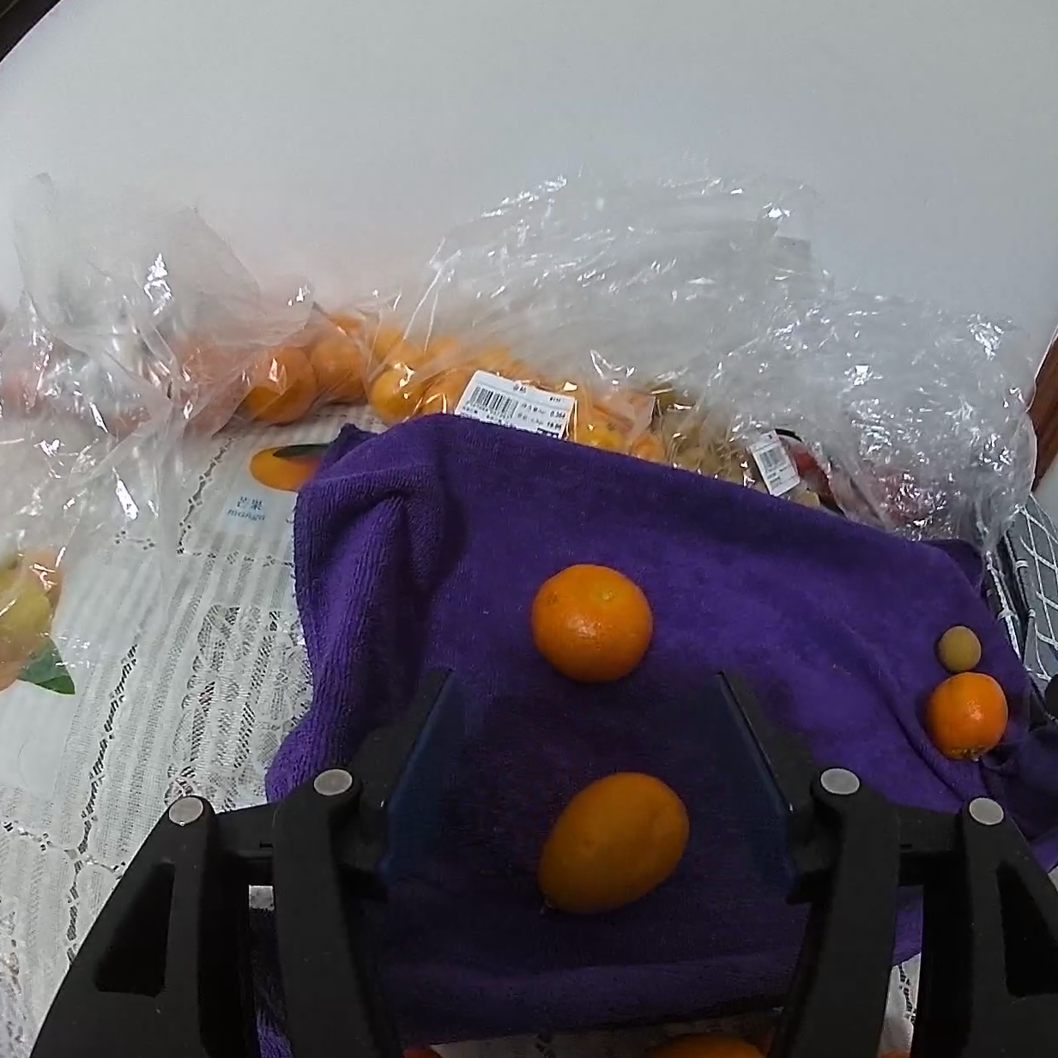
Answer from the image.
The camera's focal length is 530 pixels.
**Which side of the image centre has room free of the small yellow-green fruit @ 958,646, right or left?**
Left

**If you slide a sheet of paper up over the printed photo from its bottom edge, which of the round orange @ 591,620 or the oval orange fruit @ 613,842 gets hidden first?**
The oval orange fruit

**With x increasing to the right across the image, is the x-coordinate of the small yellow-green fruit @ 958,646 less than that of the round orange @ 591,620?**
No

